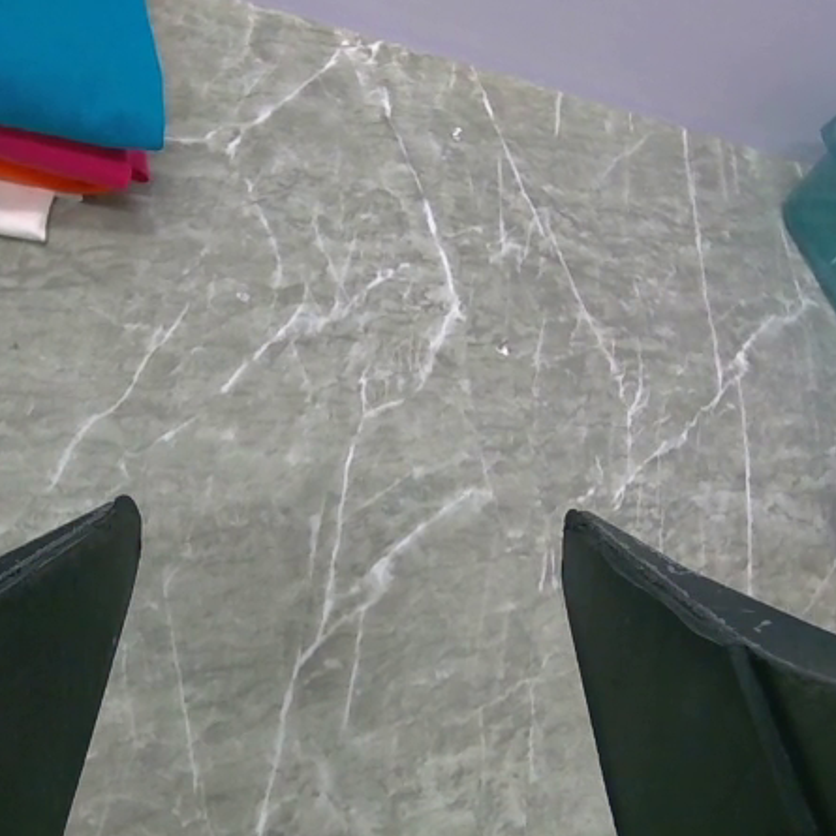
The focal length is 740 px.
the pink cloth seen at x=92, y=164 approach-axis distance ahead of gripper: 26.7 centimeters
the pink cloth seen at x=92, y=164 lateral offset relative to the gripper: Left: 14.5 centimeters
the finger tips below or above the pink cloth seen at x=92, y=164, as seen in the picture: Below
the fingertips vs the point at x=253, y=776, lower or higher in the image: Higher
